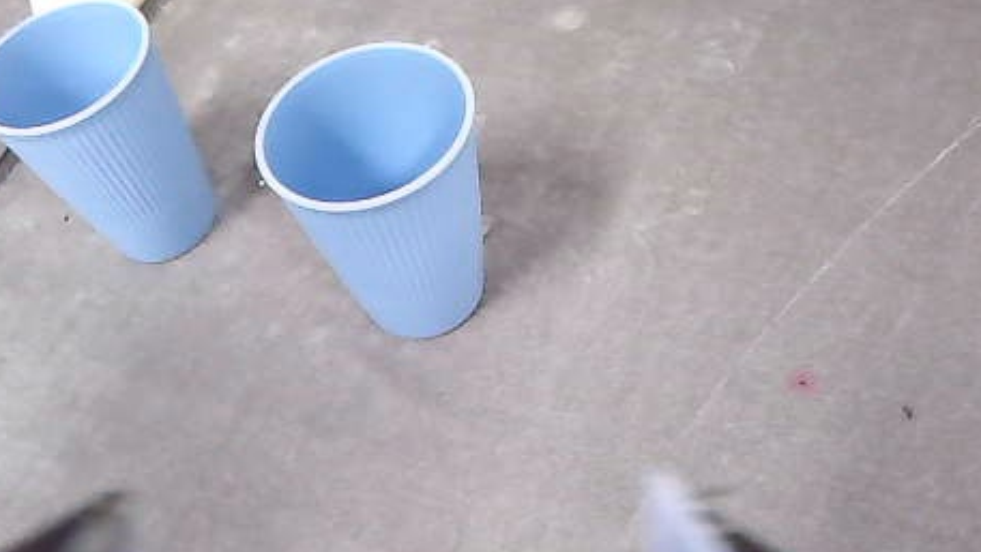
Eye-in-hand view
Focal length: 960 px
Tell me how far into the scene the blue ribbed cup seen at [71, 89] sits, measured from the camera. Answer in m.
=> I'd say 0.46 m.
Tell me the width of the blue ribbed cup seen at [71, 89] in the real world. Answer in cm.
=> The blue ribbed cup seen at [71, 89]: about 7 cm.
